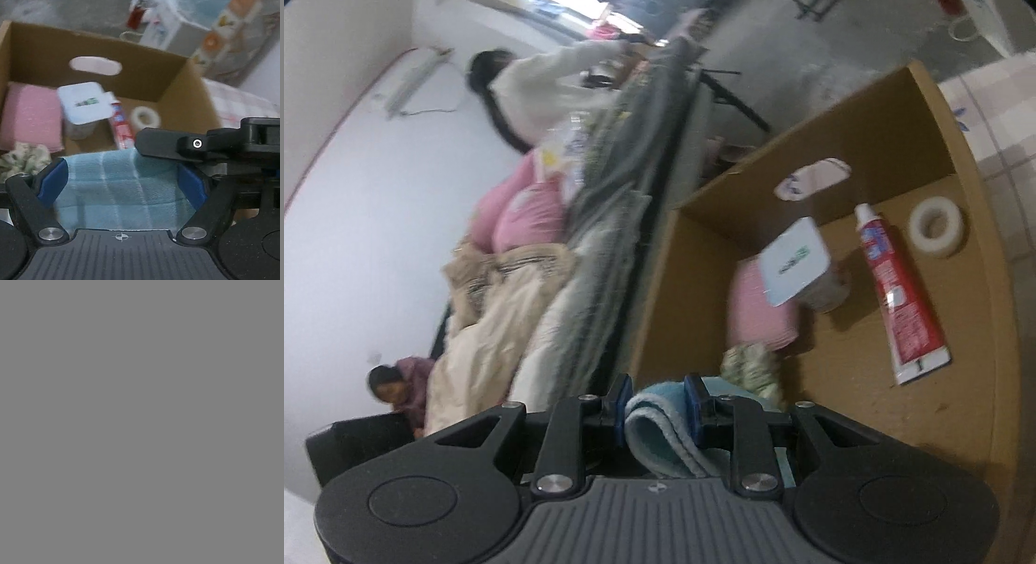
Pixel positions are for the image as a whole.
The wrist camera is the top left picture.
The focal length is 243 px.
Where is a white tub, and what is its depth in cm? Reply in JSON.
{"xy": [84, 108], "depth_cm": 29.6}
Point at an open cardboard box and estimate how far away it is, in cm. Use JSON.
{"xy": [25, 49], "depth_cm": 31.0}
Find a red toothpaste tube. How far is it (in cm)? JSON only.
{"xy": [122, 124], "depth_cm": 35.2}
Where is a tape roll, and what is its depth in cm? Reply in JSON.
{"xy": [146, 117], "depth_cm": 39.9}
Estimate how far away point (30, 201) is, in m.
0.077
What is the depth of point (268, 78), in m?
0.766
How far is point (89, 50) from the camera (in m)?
0.334
